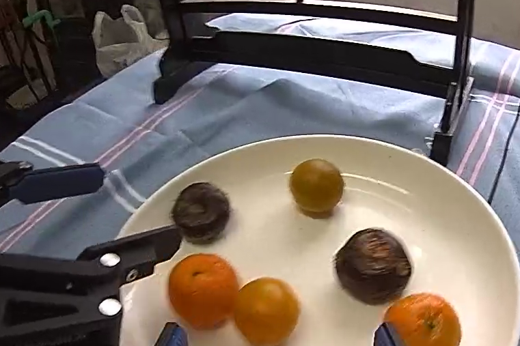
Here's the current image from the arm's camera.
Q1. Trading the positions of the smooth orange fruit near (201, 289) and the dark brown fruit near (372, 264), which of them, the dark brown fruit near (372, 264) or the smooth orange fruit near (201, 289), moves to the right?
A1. the smooth orange fruit

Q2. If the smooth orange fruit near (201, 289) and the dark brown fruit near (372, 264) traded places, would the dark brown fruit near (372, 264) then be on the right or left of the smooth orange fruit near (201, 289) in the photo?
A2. left

